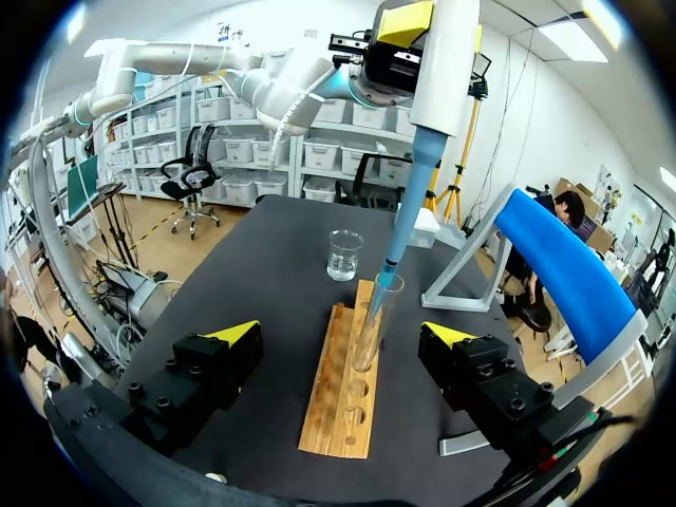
**I'm checking: pixel x=174, y=157 further than 0.8 m from the camera?**
Yes.

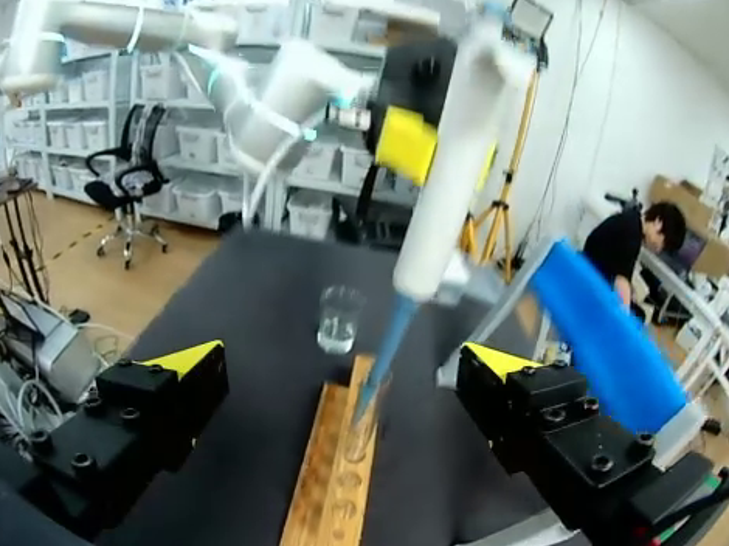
**I'm checking: pixel x=256, y=39 further than 0.6 m from the camera?**
Yes.

